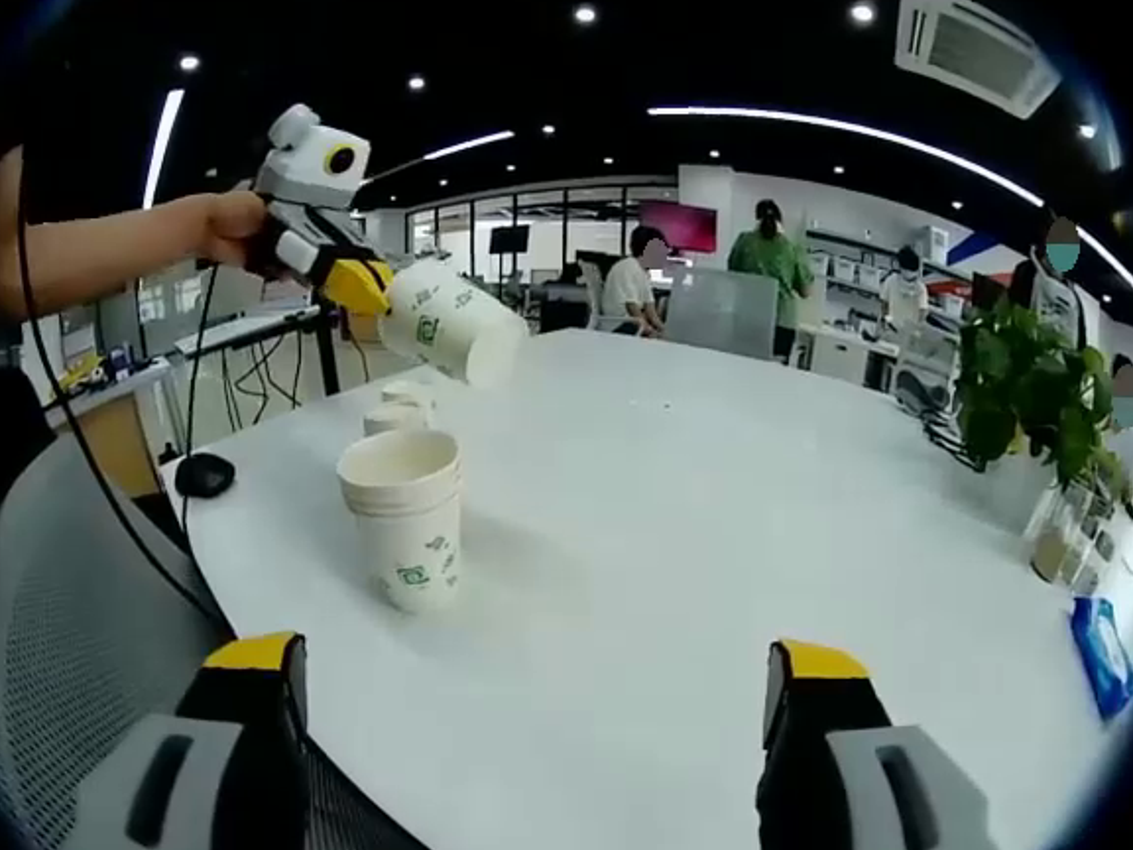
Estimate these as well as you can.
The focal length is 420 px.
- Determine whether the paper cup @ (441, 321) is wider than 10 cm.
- No.
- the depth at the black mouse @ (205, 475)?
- 37.4 cm.
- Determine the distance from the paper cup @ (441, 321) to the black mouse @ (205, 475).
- 37.7 cm.
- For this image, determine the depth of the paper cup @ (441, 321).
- 22.9 cm.
